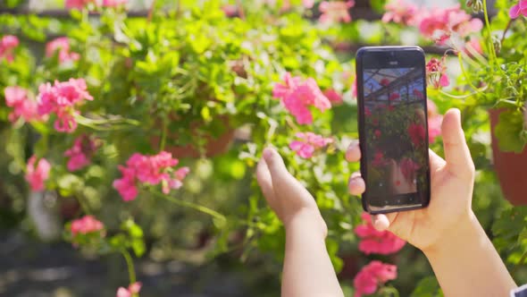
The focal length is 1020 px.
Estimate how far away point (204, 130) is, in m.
1.246
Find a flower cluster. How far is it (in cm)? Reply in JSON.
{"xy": [149, 173], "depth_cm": 116.7}
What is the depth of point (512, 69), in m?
0.982
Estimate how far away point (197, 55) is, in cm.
121.3
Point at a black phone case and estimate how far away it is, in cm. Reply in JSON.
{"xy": [361, 123], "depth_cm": 90.1}
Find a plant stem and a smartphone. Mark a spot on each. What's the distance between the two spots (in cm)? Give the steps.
Plant stem: at (192, 206), depth ≈ 121.1 cm
Smartphone: at (392, 127), depth ≈ 91.4 cm
Offset across the image ≈ 21.7 cm
Depth offset = 121.1 − 91.4 = 29.7 cm
Straight-line distance = √(offset across the image² + depth offset²) = √(21.7² + 29.7²) = 36.8 cm
